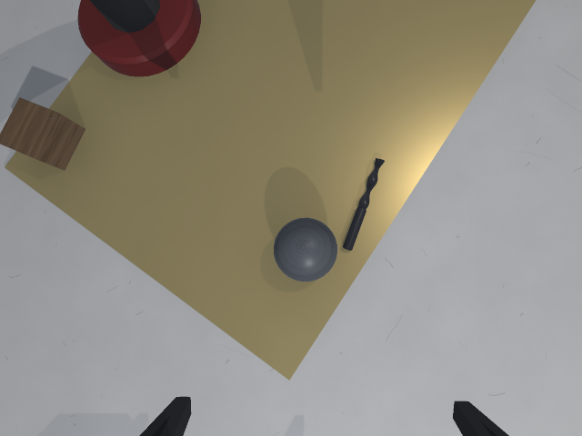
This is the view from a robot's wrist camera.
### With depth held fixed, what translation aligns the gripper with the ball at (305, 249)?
2 millimeters to the left and 23 millimeters up

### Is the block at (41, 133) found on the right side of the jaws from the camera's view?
no

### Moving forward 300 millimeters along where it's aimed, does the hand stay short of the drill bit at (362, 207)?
no

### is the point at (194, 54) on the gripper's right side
no

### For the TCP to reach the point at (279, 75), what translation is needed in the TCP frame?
19 millimeters to the left, 134 millimeters up and 184 millimeters forward

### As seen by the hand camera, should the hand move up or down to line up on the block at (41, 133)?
up

